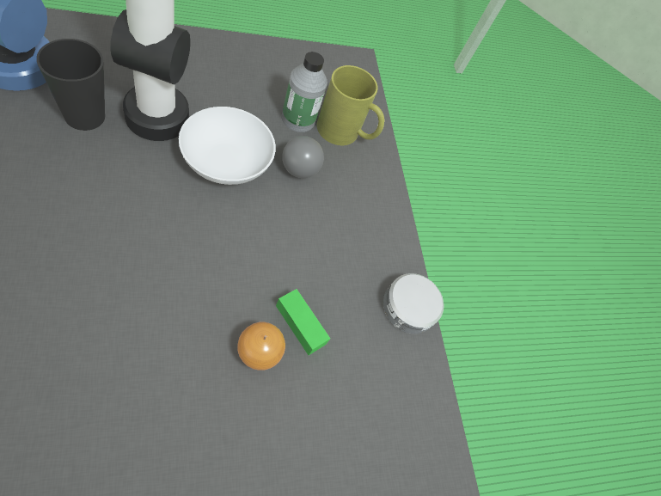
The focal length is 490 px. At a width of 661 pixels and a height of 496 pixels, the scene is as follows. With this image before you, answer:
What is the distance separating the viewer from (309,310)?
671 mm

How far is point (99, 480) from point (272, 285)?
0.310m

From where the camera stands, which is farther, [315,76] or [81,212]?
[315,76]

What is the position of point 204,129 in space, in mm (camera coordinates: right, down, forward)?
(-202, -190, 787)

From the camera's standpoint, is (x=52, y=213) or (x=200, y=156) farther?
(x=200, y=156)

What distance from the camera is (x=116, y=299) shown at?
641 mm

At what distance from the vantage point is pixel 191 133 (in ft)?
2.524

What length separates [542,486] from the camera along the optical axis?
61.25 inches

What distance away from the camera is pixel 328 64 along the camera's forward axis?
96.1cm

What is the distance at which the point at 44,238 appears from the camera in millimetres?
656

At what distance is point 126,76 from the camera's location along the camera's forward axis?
823 millimetres

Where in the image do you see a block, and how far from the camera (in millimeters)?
(302,321), 661 millimeters

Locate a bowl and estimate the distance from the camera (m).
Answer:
[227,144], 0.801 m

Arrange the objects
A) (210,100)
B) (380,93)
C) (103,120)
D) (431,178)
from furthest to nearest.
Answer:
(431,178), (380,93), (210,100), (103,120)

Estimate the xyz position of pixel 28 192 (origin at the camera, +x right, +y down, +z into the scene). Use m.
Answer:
(-0.417, -0.076, 0.682)

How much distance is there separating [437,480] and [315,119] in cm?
59.0

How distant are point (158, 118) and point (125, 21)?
0.149 metres

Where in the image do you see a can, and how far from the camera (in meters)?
(413,303), 0.707 meters

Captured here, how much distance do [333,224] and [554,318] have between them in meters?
1.425

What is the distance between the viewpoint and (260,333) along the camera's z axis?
61.0 cm

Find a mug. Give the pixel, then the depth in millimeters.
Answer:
(346, 110), 793 millimeters
